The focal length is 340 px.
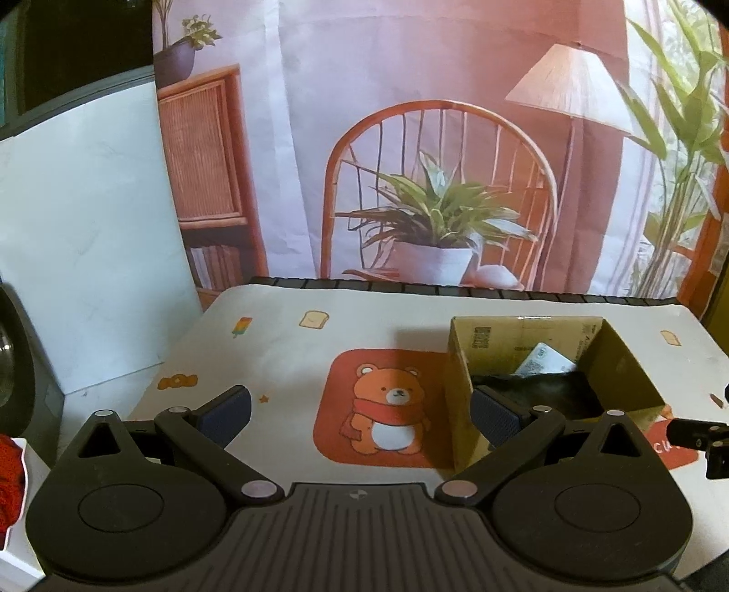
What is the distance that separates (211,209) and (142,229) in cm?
49.9

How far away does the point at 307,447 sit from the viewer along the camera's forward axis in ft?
1.09

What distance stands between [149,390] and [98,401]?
95.1 centimetres

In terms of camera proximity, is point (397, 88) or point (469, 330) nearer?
point (469, 330)

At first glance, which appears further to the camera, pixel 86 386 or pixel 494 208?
pixel 86 386

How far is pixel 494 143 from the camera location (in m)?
0.45

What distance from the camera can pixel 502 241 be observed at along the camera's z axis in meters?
0.54

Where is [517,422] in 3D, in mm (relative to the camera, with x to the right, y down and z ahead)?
(49, 35, 94)

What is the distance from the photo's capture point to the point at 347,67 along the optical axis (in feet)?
1.36

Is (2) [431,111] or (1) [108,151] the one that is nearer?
(2) [431,111]

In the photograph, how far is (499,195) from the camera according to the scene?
495 millimetres

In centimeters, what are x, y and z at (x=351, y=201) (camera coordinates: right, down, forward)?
(-1.2, -17.8, 55.0)

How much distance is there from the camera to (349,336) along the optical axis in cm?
48.3

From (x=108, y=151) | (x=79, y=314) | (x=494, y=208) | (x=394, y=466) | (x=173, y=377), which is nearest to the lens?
(x=394, y=466)

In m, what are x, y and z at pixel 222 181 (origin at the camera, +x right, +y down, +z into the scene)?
(-0.247, -0.230, 0.556)

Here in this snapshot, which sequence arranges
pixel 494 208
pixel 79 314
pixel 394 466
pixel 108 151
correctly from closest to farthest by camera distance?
pixel 394 466 < pixel 494 208 < pixel 108 151 < pixel 79 314

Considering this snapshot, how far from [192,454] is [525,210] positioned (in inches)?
22.28

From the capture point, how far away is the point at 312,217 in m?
0.58

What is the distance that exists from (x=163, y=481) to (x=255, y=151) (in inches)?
22.35

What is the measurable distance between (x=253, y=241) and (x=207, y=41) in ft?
1.29

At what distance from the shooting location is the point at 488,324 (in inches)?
13.36

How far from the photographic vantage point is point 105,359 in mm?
1023

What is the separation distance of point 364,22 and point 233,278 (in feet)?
1.76
